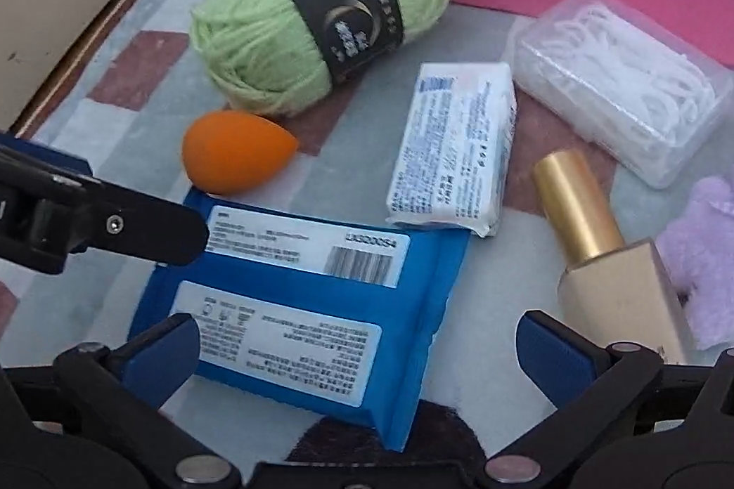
If the fingers spread to 8.8 centimeters, is the white packet at pixel <451, 171> too wide for them?
Answer: no
The white packet at pixel <451, 171> is fixed in place; which horizontal direction should the blue wipes pack at pixel <321, 316> be shifted to reach it?
Answer: right
With respect to the picture, does the blue wipes pack at pixel <321, 316> head down or up to reach the white packet at pixel <451, 171>?
Answer: up
